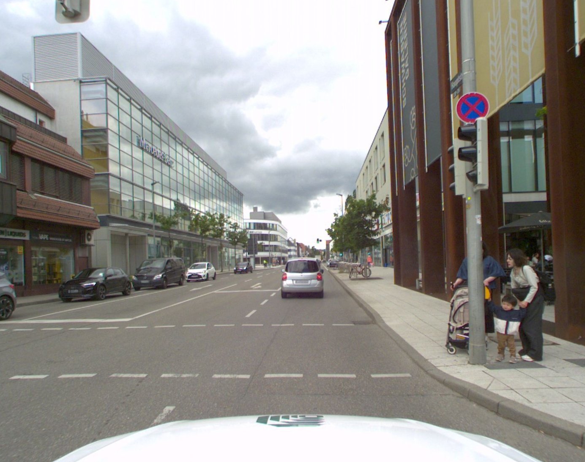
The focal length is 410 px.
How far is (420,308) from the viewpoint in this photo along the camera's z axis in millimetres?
10772

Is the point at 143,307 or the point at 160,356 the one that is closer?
the point at 160,356

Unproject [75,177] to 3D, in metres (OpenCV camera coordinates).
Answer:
(-13.55, -3.21, 25.48)

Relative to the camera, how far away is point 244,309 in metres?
12.0

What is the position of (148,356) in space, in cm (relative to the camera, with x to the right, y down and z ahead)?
(-233, 199, 641)

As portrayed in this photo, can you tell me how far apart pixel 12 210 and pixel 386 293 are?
52.3 ft

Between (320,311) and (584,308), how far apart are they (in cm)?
619

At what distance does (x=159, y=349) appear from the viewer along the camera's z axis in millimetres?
6772

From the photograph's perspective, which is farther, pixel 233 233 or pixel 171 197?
pixel 233 233

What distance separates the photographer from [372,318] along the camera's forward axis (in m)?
10.0

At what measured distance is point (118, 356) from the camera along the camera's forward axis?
20.9 ft

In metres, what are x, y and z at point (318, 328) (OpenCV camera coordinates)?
(0.53, 2.09, 8.69)

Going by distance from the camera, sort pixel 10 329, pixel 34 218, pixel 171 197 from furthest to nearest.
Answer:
pixel 171 197, pixel 34 218, pixel 10 329

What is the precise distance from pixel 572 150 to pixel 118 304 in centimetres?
1392

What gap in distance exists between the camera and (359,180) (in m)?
77.5

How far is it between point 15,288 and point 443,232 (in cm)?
1408

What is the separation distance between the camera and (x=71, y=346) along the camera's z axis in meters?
7.29

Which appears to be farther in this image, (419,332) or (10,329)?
(10,329)

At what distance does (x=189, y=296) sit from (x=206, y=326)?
8.65m

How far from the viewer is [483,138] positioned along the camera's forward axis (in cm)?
533

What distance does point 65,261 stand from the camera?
23618 millimetres

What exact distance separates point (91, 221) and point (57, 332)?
1634cm

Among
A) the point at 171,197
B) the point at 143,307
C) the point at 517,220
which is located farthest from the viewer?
the point at 171,197
